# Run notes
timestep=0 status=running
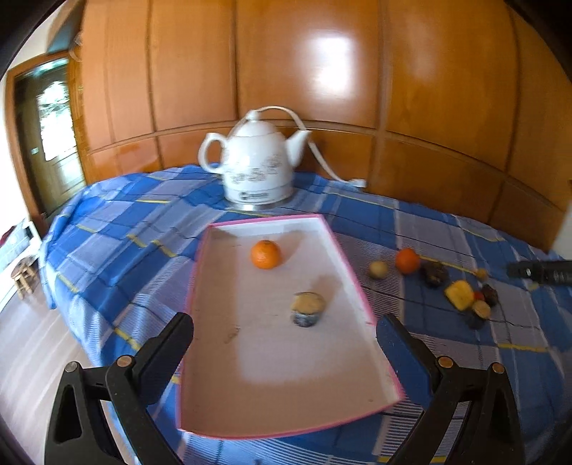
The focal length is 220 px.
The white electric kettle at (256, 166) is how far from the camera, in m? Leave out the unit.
0.387

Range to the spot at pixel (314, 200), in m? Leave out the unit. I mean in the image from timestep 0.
0.474

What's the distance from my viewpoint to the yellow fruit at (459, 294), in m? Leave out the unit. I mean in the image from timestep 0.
0.239

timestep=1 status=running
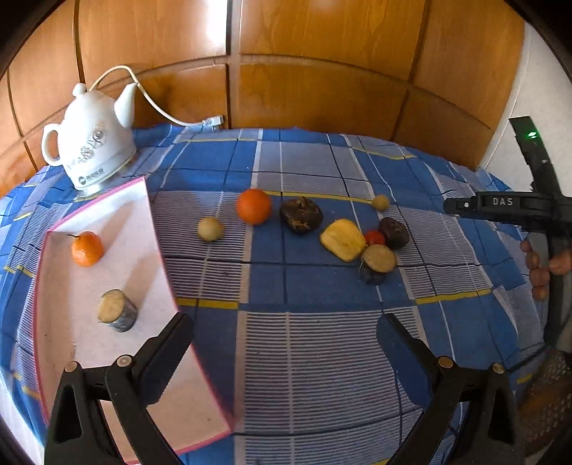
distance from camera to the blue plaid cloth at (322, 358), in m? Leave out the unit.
0.164

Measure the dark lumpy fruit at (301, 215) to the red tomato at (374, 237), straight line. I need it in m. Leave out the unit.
0.083

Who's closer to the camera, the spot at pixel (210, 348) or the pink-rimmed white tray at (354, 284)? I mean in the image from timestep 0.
spot at pixel (210, 348)

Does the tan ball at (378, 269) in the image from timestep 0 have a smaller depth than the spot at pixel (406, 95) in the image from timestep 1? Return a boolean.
true

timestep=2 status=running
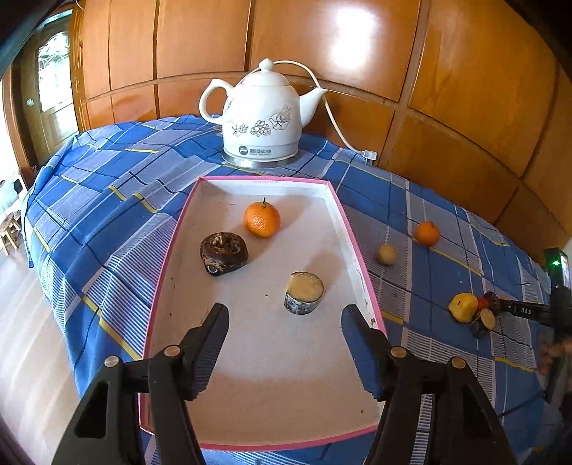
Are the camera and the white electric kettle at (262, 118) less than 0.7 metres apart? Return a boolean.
true

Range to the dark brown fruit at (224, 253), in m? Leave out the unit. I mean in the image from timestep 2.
0.202

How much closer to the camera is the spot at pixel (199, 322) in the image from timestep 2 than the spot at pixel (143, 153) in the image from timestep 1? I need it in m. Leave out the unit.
0.161

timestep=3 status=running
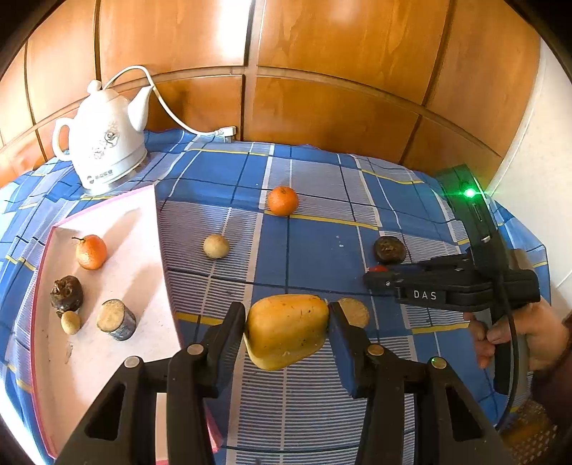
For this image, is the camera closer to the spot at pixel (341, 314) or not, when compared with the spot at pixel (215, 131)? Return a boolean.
true

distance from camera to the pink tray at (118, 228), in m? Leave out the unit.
0.229

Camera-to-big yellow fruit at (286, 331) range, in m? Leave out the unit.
0.098

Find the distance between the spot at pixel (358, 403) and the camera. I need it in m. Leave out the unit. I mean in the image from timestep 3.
0.150

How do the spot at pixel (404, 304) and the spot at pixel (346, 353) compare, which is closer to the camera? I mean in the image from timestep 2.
spot at pixel (346, 353)

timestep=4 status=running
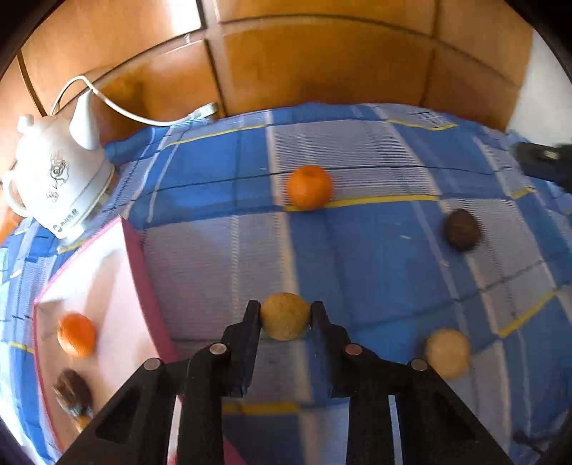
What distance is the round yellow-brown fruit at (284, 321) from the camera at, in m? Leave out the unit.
0.099

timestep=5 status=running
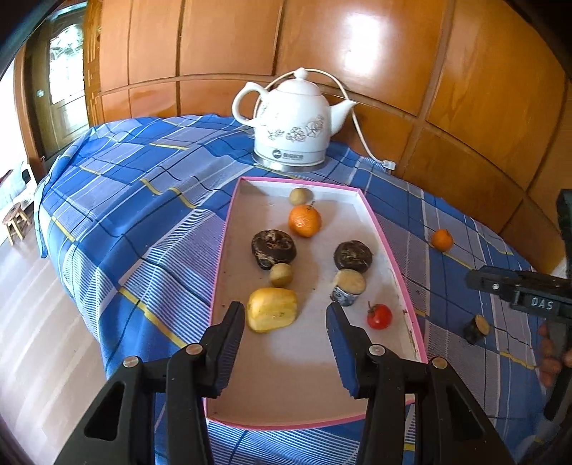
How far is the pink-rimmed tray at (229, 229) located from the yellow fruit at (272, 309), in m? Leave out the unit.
0.109

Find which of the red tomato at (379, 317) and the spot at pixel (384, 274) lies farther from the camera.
spot at pixel (384, 274)

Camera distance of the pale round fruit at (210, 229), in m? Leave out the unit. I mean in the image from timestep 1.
0.213

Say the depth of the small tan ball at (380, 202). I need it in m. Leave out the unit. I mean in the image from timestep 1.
0.277

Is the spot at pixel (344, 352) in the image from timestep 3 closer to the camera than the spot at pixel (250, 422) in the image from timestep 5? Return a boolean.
true

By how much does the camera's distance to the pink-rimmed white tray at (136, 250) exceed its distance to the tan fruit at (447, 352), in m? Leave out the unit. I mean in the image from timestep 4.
0.064

